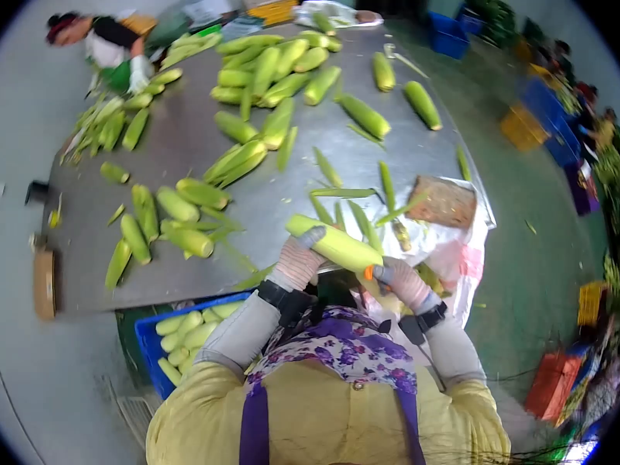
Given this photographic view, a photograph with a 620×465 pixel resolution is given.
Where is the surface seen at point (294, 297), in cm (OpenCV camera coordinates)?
(-2.7, 11.2, 39.6)

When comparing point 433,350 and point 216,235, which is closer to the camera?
point 433,350

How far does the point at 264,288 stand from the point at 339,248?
5.96 inches

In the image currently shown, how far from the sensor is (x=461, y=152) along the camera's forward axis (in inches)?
25.68

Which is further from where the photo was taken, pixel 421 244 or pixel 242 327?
pixel 421 244

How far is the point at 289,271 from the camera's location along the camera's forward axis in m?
0.41

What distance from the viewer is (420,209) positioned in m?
0.58

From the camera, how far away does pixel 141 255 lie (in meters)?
0.66

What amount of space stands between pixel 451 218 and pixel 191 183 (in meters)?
0.78

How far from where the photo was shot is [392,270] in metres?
0.42

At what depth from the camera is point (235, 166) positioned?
0.65 metres

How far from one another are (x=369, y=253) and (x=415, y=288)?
11.2cm

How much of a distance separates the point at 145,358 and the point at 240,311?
75.0cm

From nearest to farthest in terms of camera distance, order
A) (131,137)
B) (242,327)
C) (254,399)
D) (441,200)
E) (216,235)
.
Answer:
1. (254,399)
2. (242,327)
3. (441,200)
4. (216,235)
5. (131,137)

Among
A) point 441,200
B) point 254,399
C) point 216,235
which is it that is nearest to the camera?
point 254,399

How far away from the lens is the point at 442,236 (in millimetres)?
605

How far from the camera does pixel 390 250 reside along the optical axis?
1.966ft

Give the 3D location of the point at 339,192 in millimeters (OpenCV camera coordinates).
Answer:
(83, -113, 664)

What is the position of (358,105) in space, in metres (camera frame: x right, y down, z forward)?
(0.152, -0.393, 0.649)

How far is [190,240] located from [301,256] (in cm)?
37.1

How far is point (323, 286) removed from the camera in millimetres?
1327

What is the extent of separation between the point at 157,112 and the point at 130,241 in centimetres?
70.4

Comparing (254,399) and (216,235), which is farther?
(216,235)
